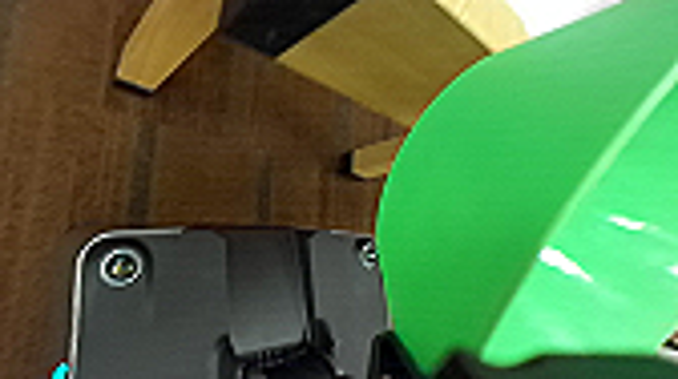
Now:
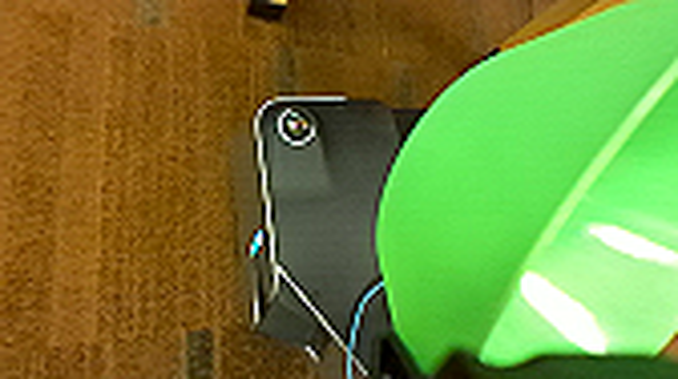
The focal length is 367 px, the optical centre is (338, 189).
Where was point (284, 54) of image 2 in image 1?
[146, 131]
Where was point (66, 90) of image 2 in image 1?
out of view
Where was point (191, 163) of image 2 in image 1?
[9, 243]
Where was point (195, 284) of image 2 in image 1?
out of view
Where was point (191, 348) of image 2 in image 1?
out of view
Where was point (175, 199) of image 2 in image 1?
out of view
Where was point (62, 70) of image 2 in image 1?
out of view
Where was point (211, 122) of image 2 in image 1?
[44, 199]
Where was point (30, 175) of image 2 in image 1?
out of view
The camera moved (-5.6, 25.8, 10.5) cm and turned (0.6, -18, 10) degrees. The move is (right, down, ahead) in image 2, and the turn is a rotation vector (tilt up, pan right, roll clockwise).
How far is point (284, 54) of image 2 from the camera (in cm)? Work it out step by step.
In image 1: (146, 131)
Lens distortion: small
Corrected for the turn = (146, 131) rotated by (-0.6, 18, -10) degrees = (270, 162)
Shift in y = 162 - 54 = 108 px
Pixels from centre = 162 - 189 = -27 px
Depth = (focal length * move down - pixels from centre * move ahead) / shift = (367 * 25.8 - (-27) * 10.5) / 108 = (9468.6 - (-283.5)) / 108 = 9752.1 / 108 = 90.3 cm
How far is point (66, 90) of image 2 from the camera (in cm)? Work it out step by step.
In image 1: out of view, so can't triangulate
Estimated depth: about 72.1 cm
